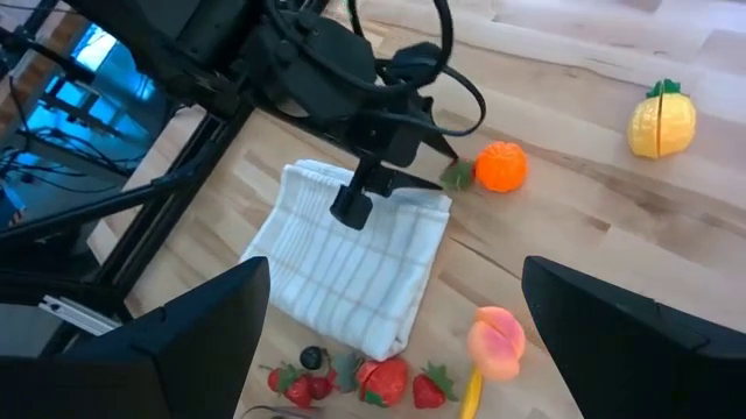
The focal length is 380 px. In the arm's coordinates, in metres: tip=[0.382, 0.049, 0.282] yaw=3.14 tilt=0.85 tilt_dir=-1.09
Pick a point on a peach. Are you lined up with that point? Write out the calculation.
Peach: pixel (495, 333)
Spot straight below the gripper: (529, 327)
Error right in the image: about -0.023 m
Error up in the image: about -0.006 m
Image right, in the arm's axes = (cos(yaw), sin(yaw)) = (cos(3.14), sin(3.14)) = (-1.000, 0.002)
Image up, in the arm's axes = (-sin(yaw), cos(yaw)) = (-0.002, -1.000)
Move = error right * image right + error up * image up = -0.023 * (-1.000, 0.002) + (-0.006) * (-0.002, -1.000) = (0.023, 0.006) m
Target = tip + move = (0.382, 0.049) + (0.023, 0.006) = (0.405, 0.055) m
Length of the move = sqrt(0.023^2 + 0.006^2) = 0.024 m
Lined up (within 0.02 m)? 0.024 >= 0.02, so no
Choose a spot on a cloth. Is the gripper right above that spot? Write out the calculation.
Cloth: pixel (347, 274)
Spot straight below the gripper: (529, 327)
Error right in the image: about -0.176 m
Error up in the image: about 0.060 m
Image right, in the arm's axes = (cos(yaw), sin(yaw)) = (cos(3.14), sin(3.14)) = (-1.000, 0.002)
Image up, in the arm's axes = (-sin(yaw), cos(yaw)) = (-0.002, -1.000)
Move = error right * image right + error up * image up = -0.176 * (-1.000, 0.002) + 0.060 * (-0.002, -1.000) = (0.176, -0.060) m
Target = tip + move = (0.382, 0.049) + (0.176, -0.060) = (0.558, -0.011) m
Length of the move = sqrt(0.176^2 + (-0.060)^2) = 0.186 m
Lined up (within 0.02 m)? 0.186 >= 0.02, so no
